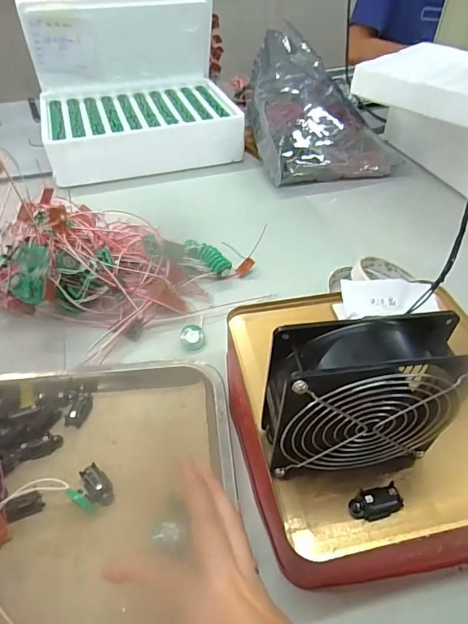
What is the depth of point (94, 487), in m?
0.339
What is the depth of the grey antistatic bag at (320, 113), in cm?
81.1
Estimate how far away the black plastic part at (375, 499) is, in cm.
28.7
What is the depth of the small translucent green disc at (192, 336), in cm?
47.4
